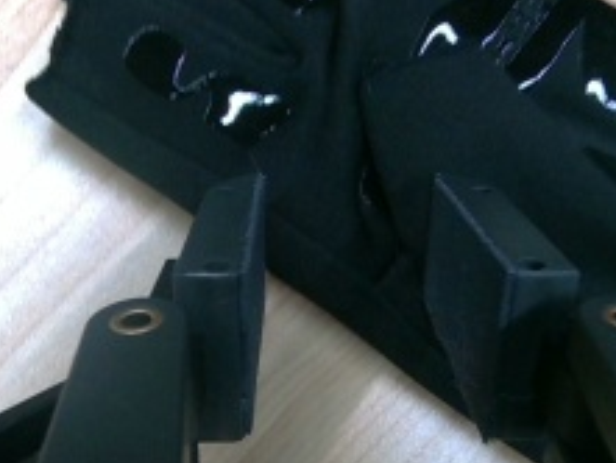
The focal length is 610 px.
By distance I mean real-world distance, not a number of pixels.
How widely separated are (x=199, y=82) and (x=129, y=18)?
2.0 centimetres

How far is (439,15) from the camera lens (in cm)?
13.6

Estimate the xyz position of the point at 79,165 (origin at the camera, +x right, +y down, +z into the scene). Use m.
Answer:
(-0.044, -0.013, 0.116)

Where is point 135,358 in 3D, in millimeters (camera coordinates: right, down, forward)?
(-18, 13, 64)

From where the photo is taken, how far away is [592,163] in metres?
0.127

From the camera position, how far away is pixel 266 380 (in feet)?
0.358

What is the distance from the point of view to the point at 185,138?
112 millimetres

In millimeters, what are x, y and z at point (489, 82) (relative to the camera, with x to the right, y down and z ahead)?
(39, -32, 132)

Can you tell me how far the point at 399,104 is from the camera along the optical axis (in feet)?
0.407

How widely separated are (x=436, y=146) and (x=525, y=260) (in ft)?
0.173

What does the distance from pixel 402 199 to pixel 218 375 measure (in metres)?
0.054

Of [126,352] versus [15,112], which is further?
[15,112]

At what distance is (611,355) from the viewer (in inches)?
2.45

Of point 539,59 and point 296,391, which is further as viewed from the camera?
point 539,59

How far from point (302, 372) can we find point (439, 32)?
0.080 m

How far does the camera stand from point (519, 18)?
0.455 ft

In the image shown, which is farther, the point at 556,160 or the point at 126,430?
the point at 556,160

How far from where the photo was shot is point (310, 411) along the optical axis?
4.28 inches

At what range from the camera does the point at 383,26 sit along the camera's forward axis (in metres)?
0.131

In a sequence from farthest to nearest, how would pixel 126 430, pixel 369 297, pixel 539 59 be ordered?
pixel 539 59 → pixel 369 297 → pixel 126 430

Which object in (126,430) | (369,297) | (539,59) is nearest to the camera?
(126,430)

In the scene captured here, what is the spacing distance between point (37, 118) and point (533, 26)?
109 millimetres

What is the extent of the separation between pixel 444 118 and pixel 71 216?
0.076 metres
